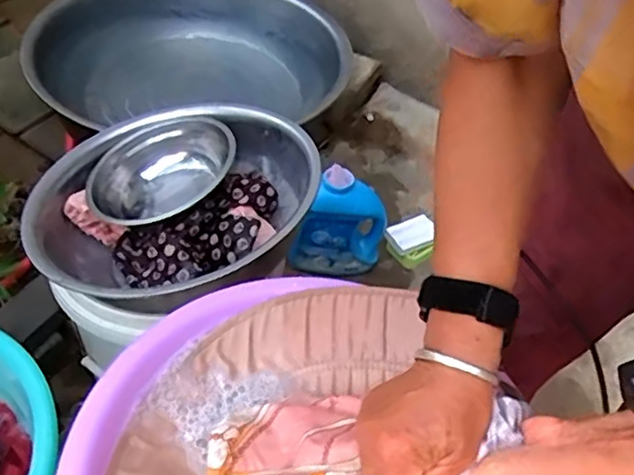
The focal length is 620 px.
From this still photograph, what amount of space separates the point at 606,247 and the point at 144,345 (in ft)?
1.309

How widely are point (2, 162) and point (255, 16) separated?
0.696 m

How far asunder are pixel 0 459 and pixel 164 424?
27.1 cm

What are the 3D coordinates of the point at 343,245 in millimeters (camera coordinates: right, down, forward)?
(50, 15, 1200)

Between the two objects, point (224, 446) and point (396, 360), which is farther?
point (396, 360)

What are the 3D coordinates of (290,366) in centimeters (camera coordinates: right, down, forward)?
(-2.2, 10.8, 52.1)

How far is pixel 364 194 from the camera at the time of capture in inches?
45.42

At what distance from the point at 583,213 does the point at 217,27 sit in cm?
127.7

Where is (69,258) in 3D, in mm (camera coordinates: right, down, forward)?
(-322, 28, 809)

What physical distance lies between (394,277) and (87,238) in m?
0.660

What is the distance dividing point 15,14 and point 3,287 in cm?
112.1

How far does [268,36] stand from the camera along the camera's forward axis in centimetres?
153.3

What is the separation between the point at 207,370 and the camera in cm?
51.2

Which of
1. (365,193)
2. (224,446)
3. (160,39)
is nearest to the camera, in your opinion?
(224,446)

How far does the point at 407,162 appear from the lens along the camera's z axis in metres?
1.469

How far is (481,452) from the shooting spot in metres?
0.378

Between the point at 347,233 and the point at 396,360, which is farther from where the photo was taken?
the point at 347,233

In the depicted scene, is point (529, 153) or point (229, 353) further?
point (229, 353)

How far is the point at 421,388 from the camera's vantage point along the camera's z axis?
384 mm

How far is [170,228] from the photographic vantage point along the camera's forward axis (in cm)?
76.2

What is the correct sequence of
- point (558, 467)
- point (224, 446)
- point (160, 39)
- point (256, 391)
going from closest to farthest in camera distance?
point (558, 467) < point (224, 446) < point (256, 391) < point (160, 39)

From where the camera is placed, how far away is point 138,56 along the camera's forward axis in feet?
4.950

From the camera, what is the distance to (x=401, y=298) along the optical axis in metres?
0.527
